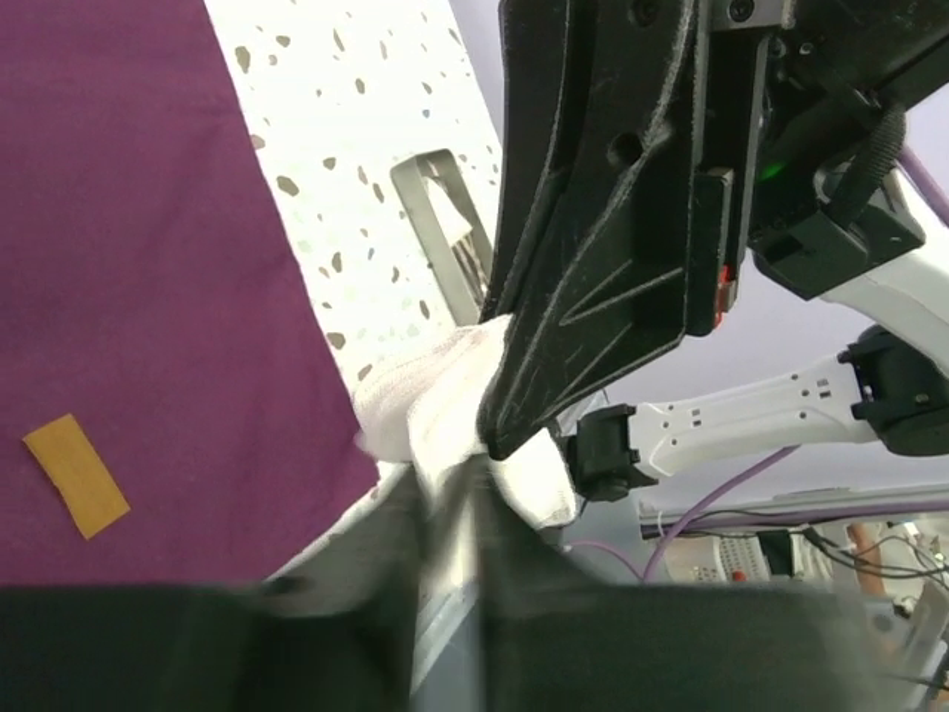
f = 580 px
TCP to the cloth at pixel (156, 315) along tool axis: 0.167 m
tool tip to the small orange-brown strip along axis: 0.079 m
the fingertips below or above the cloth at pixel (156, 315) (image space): below
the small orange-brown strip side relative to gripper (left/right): left
